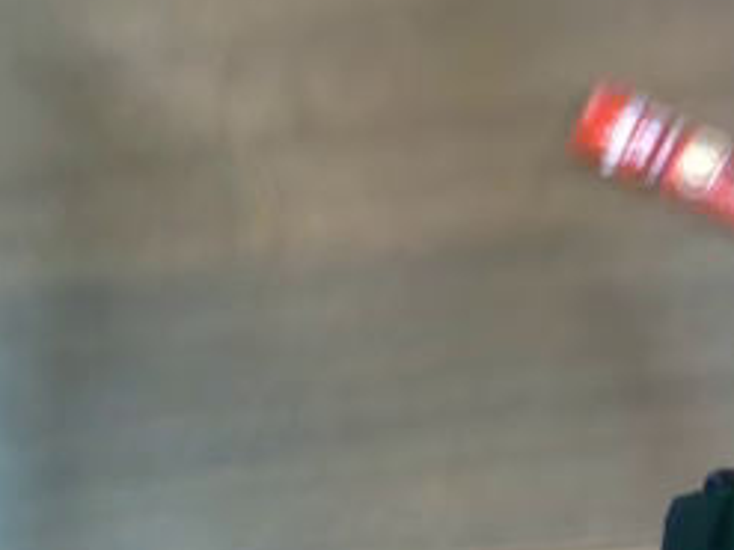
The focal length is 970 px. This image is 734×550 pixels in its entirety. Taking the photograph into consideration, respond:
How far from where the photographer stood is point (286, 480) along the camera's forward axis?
1.243 feet

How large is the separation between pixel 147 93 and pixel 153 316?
0.106 metres

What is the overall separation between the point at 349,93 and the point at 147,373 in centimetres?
15.2

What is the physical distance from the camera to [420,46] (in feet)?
1.442

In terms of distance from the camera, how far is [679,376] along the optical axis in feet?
1.294

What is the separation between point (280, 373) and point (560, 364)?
0.109 metres

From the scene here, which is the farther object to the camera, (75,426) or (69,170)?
(69,170)

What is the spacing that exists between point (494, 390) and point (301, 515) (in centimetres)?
8.9

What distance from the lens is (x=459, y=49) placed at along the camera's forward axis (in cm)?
43.9

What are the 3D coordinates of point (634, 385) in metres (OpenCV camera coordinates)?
(0.100, 0.041, 0.393)

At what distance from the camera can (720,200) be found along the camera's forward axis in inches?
16.03

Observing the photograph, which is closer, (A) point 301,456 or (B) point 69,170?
(A) point 301,456

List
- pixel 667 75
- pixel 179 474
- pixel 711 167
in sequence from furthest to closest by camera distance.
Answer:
1. pixel 667 75
2. pixel 711 167
3. pixel 179 474

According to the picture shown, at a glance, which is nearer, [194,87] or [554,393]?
[554,393]

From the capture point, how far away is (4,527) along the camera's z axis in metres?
0.371

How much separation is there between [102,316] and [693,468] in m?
0.236

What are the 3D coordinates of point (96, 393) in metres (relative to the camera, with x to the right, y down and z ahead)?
(-0.110, 0.048, 0.387)

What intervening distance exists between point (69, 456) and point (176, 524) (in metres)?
0.051

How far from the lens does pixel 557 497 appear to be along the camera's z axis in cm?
37.9

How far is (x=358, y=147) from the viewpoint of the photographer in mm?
424

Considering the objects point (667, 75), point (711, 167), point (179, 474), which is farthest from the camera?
point (667, 75)

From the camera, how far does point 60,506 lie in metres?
0.373

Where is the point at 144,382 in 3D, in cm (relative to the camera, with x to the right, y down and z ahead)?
(-9.1, 4.3, 38.9)
